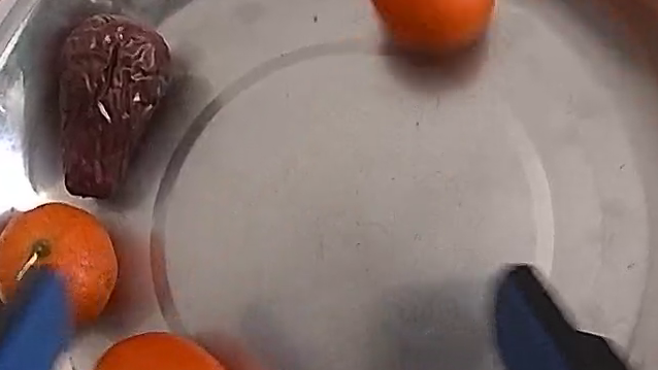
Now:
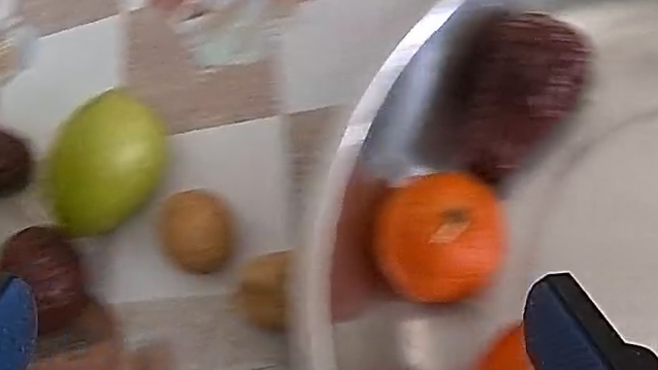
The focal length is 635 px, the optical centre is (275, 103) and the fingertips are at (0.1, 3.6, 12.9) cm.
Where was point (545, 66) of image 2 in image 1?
[103, 72]
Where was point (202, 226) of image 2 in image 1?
out of view
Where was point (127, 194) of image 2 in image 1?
out of view
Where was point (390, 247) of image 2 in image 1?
[0, 291]
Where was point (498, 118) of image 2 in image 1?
[78, 136]
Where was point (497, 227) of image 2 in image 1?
[110, 241]
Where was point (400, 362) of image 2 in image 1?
out of view
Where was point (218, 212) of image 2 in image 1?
out of view
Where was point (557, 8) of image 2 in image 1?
out of view
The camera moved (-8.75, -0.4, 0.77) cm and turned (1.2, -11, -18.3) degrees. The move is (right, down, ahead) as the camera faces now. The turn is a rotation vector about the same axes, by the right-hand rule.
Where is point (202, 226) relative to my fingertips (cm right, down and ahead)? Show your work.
Same point in image 1: out of view, so can't triangulate
Depth: about 18.7 cm
Right of the camera = (x - centre x) * depth / focal length = (202 - 275) * 18.7 / 635 = -2.1 cm
Down from the camera = (y - centre y) * depth / focal length = (226 - 103) * 18.7 / 635 = 3.6 cm
Offset = (right, down, depth) - fingertips = (-2.1, 3.6, 18.7) - (0.1, 3.6, 12.9) = (-2.2, 0.0, 5.8) cm
Between the fingers? no
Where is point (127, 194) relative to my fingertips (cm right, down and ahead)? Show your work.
Same point in image 1: out of view, so can't triangulate
Depth: about 20.1 cm
Right of the camera = (x - centre x) * depth / focal length = (127 - 275) * 20.1 / 635 = -4.7 cm
Down from the camera = (y - centre y) * depth / focal length = (194 - 103) * 20.1 / 635 = 2.9 cm
Offset = (right, down, depth) - fingertips = (-4.7, 2.9, 20.1) - (0.1, 3.6, 12.9) = (-4.8, -0.7, 7.2) cm
Between the fingers? no
